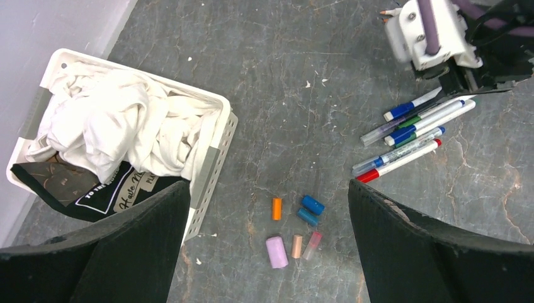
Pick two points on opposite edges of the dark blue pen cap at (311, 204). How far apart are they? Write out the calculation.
Physical size ≈ 3.1 cm
Edges: (303, 199), (322, 211)
Size in the image = sqrt((322 - 303)^2 + (211 - 199)^2) = 22 px
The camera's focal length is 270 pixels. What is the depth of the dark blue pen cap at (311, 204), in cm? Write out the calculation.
Distance from the camera = focal length * physical size / size in the image = 270 * 3.1 / 22 = 38.0 cm
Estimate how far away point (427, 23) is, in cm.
20.1
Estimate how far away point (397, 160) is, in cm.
37.1
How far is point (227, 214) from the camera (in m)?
0.41
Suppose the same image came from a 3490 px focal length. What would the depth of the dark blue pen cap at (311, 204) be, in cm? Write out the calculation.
Distance from the camera = focal length * physical size / size in the image = 3490 * 3.1 / 22 = 491.8 cm
